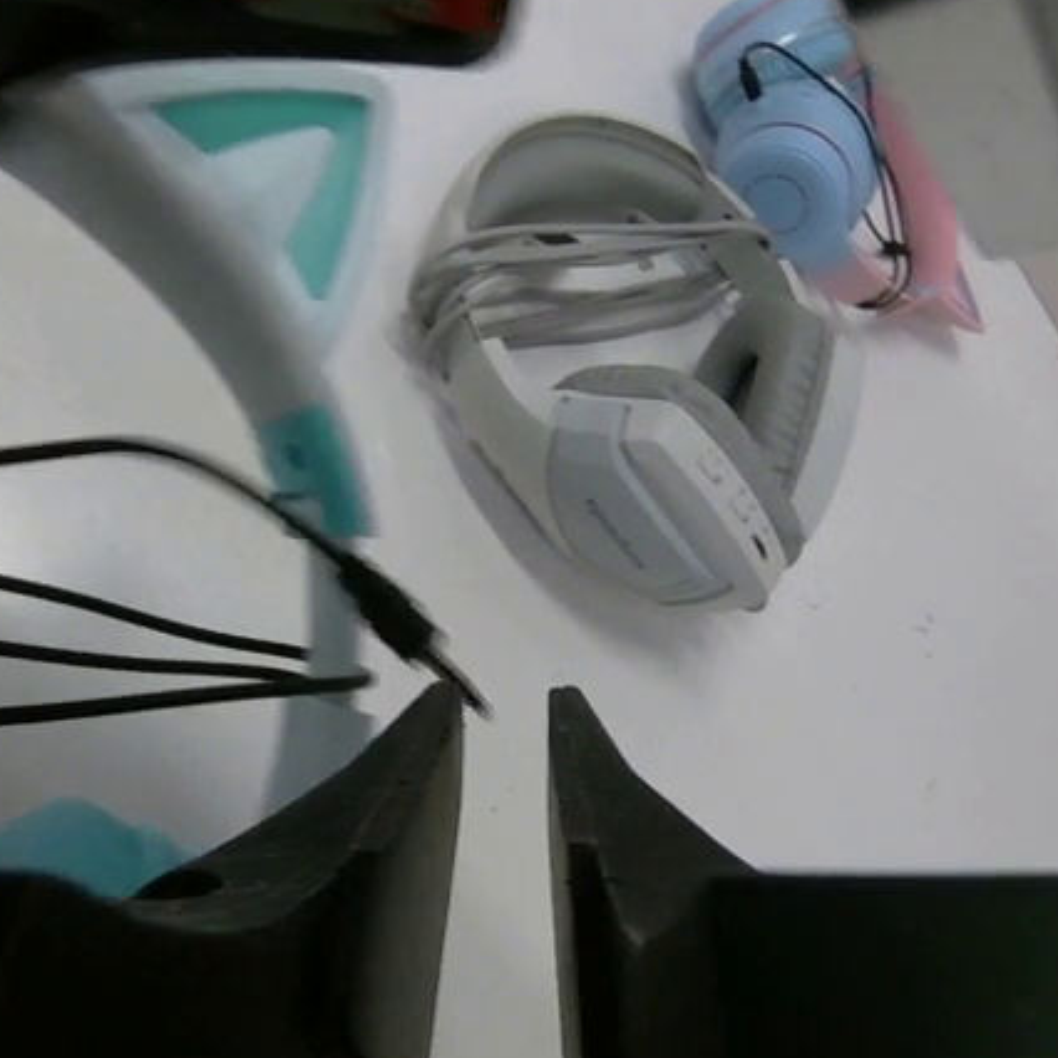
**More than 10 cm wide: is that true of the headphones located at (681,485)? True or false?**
True

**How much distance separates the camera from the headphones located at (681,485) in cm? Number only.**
35

